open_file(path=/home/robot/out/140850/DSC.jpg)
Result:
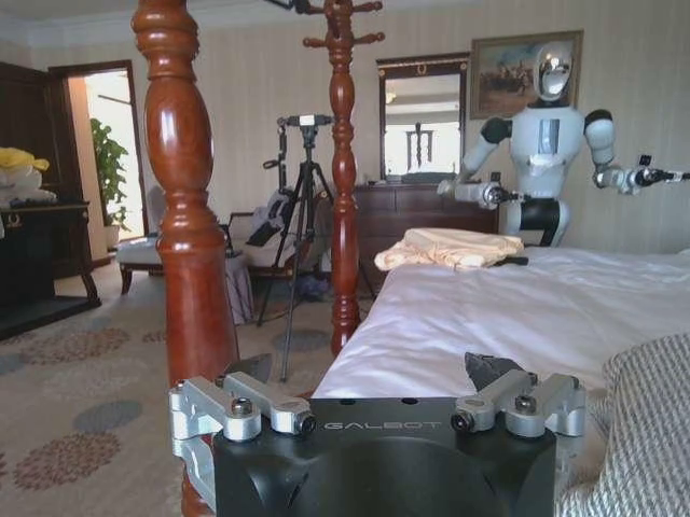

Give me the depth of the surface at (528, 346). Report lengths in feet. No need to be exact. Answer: 2
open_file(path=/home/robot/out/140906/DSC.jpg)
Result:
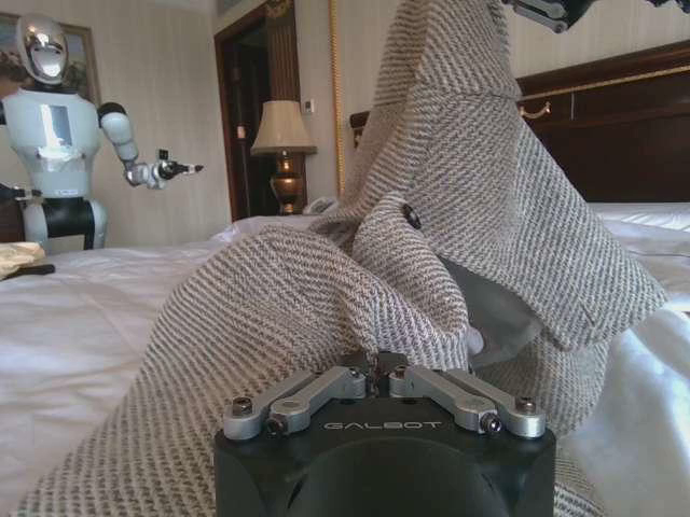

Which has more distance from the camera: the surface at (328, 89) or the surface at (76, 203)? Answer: surface at (328, 89)
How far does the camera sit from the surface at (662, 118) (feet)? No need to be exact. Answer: 5
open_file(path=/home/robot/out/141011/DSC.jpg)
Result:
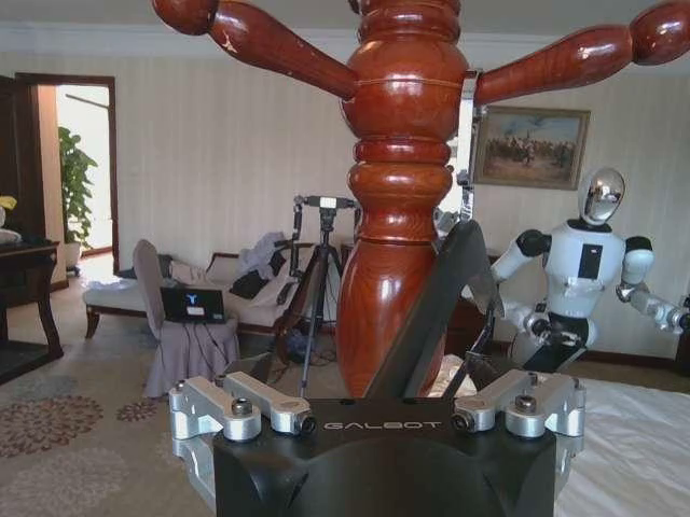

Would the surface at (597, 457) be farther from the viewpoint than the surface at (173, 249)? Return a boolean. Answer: false
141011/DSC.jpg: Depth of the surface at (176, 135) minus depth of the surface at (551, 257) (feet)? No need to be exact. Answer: 6
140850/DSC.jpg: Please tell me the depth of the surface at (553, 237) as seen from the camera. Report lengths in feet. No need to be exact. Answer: 6
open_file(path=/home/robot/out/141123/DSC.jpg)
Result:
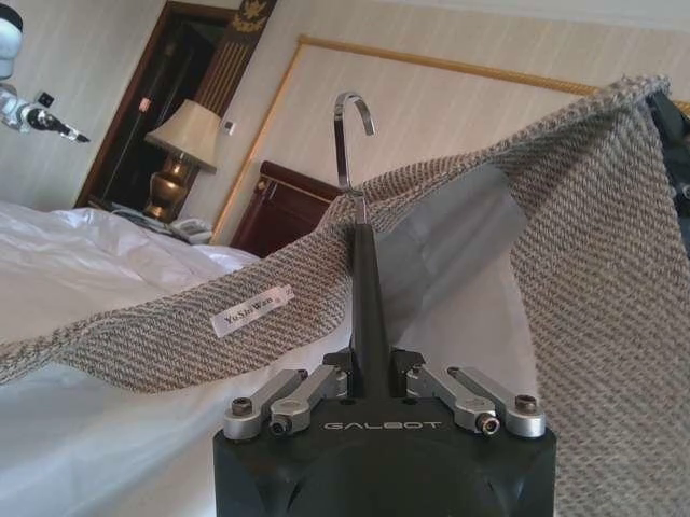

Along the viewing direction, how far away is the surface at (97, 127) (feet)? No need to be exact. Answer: 11
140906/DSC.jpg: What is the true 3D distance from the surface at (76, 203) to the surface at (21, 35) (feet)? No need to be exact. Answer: 2
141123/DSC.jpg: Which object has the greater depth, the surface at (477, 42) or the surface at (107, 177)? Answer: surface at (107, 177)
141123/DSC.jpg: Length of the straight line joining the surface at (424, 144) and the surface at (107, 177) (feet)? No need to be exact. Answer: 9
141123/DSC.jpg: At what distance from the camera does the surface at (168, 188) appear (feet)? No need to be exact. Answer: 8
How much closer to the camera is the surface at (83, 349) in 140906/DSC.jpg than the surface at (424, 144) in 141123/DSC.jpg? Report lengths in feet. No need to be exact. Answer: 5
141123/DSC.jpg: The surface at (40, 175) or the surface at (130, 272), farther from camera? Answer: surface at (40, 175)
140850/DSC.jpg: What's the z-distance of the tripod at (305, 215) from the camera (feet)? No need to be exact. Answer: 8
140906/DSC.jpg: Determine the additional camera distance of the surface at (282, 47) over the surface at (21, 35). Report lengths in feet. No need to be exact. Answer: 5
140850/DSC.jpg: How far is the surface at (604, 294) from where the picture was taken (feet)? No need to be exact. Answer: 3
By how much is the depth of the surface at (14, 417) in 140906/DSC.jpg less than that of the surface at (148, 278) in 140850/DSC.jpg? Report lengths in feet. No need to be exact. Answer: 12
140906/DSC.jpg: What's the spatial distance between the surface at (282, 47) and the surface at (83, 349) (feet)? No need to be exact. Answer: 9
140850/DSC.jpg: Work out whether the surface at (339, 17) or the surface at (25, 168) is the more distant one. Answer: surface at (25, 168)
